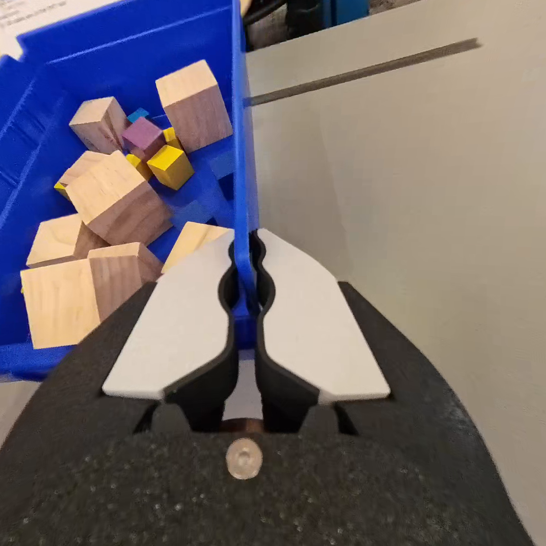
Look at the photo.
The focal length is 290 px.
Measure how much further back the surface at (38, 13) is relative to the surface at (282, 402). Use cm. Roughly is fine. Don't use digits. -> Twenty-one centimetres
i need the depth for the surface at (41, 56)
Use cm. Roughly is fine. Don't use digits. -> Twenty-five centimetres
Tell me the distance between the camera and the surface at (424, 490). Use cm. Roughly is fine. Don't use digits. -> Five centimetres
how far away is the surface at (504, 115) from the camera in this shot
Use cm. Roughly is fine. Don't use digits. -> Thirty centimetres
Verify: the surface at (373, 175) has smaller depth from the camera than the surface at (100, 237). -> No
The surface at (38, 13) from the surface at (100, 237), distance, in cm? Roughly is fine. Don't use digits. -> Thirty centimetres
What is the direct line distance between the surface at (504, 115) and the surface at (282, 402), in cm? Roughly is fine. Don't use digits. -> Thirty-seven centimetres
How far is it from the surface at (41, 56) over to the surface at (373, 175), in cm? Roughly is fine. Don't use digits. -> Thirty-four centimetres
